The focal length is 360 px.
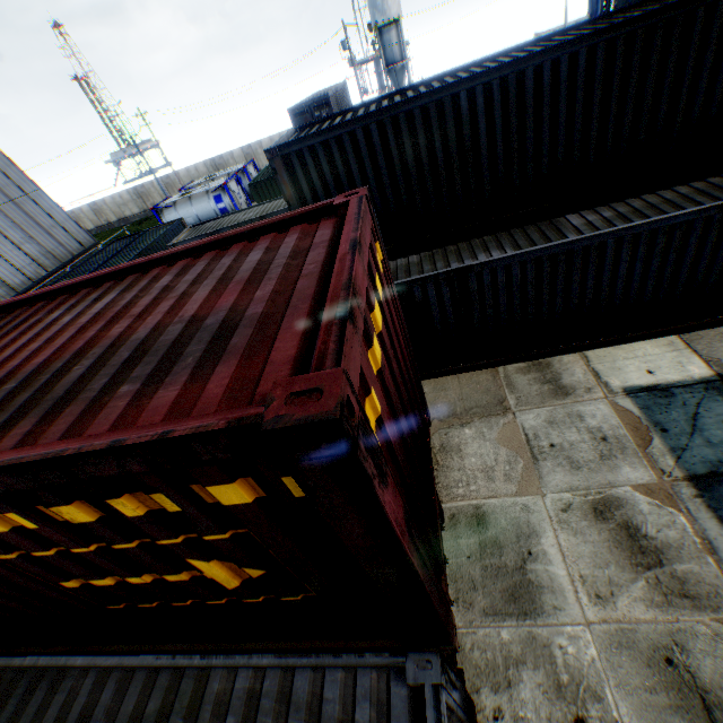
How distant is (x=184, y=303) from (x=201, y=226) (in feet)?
62.0

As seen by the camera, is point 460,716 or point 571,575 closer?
point 460,716

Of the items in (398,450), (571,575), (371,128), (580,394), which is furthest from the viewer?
(580,394)

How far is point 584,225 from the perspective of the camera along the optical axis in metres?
7.65

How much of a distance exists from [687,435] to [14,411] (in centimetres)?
929

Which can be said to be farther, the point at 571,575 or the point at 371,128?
the point at 371,128

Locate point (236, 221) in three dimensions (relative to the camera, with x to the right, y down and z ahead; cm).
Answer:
(-595, -665, 1723)

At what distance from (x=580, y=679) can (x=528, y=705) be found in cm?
77

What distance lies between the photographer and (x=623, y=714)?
4.43 meters

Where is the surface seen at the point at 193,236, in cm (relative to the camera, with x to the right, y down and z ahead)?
(-794, -591, 1711)

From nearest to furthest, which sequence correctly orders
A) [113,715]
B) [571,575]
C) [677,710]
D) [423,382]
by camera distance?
[113,715]
[677,710]
[571,575]
[423,382]

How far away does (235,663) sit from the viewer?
3391mm

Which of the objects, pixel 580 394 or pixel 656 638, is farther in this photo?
pixel 580 394

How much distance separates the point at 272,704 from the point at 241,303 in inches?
137

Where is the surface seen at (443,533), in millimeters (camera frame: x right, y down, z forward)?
(1504, 3163, 6637)

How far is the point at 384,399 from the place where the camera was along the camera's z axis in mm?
2037

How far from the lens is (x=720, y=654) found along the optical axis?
4559 millimetres

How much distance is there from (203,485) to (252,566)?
0.89 m

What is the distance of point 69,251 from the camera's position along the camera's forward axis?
28.5 m

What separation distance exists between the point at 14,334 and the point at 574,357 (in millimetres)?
10002

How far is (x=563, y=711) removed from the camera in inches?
181

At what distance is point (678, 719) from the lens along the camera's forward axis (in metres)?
4.28

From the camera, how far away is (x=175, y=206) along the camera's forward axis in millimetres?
29281
